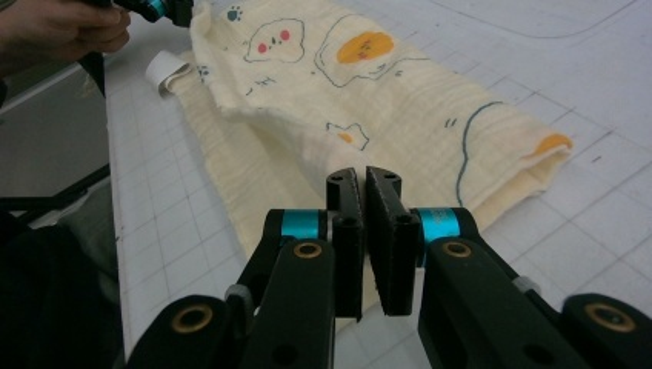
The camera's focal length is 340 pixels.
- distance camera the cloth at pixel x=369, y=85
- 202 millimetres
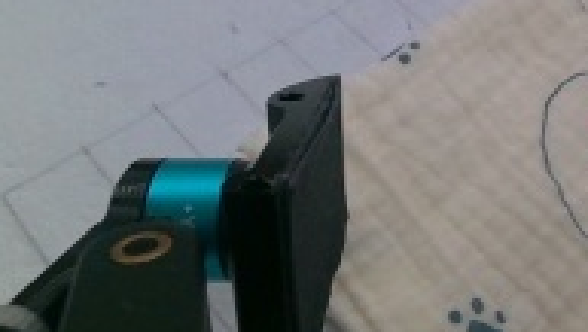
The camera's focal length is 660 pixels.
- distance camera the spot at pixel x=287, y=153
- 82 millimetres
